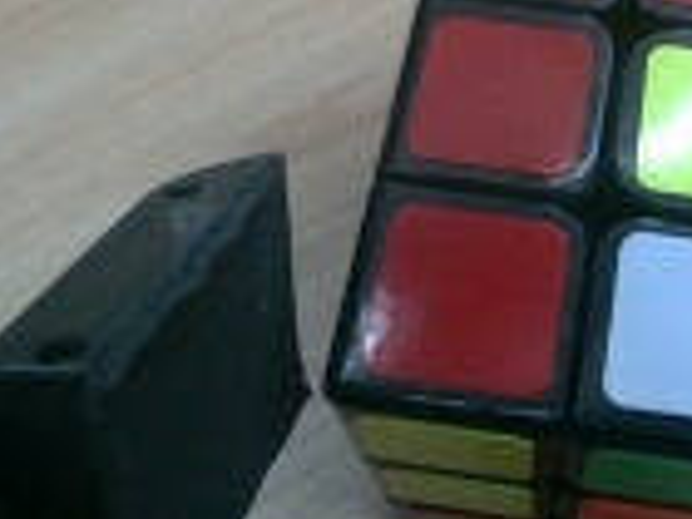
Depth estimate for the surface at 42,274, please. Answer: 0.154 metres
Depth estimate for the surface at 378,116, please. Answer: 0.156 metres
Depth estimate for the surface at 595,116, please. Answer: 0.081 metres
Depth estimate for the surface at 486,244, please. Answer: 0.078 metres
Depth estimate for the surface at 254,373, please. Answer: 0.092 metres
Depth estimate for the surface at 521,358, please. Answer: 0.075 metres
